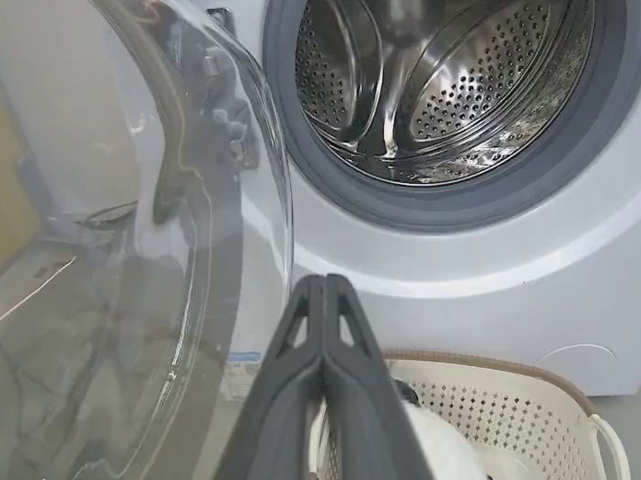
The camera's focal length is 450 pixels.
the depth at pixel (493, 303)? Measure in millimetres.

About 523 millimetres.

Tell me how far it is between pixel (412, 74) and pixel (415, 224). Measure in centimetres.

About 37.9 centimetres.

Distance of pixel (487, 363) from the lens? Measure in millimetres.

About 538 millimetres.

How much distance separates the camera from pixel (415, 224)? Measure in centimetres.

About 49.2 centimetres.

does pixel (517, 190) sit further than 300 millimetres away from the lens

Yes.

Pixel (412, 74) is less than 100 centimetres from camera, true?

Yes.

